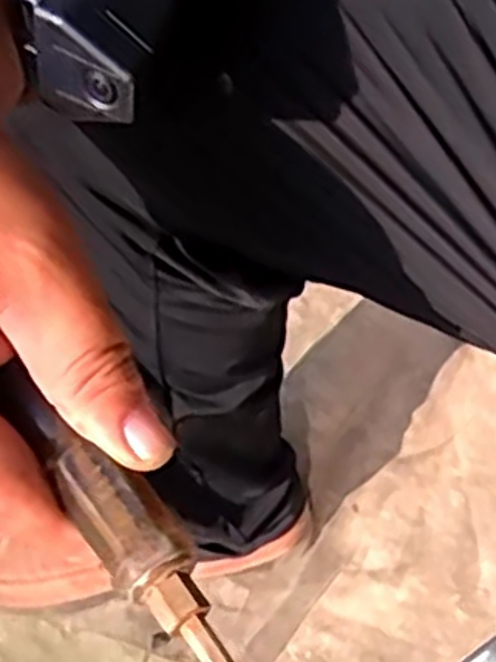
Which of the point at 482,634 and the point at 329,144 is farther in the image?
the point at 482,634

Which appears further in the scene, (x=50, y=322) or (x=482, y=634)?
(x=482, y=634)

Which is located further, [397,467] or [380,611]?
[397,467]

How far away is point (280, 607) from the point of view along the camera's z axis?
0.677 m

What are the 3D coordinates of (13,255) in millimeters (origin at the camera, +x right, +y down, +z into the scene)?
(-56, -17, 234)

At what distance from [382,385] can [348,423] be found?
50 mm

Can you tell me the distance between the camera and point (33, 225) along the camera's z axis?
0.238m

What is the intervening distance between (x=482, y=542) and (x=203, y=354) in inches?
13.01

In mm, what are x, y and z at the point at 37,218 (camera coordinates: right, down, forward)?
(-51, -27, 240)

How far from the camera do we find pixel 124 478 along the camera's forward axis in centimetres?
24.6

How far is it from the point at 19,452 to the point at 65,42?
4.12 inches

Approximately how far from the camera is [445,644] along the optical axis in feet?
2.137

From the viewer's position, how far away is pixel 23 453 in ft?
0.802

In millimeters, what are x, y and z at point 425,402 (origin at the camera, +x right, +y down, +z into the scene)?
(155, 62, 800)

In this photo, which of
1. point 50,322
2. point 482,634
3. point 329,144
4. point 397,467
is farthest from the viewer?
point 397,467

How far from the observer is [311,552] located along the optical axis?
2.330 feet

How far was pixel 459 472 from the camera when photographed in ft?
2.477

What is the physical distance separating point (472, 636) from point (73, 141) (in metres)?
0.456

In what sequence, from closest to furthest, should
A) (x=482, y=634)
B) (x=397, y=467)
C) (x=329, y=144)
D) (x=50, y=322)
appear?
1. (x=50, y=322)
2. (x=329, y=144)
3. (x=482, y=634)
4. (x=397, y=467)

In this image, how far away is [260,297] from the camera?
45.3 centimetres

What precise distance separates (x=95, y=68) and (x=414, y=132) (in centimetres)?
14.0

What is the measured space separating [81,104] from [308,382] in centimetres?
57.2

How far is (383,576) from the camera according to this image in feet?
2.221
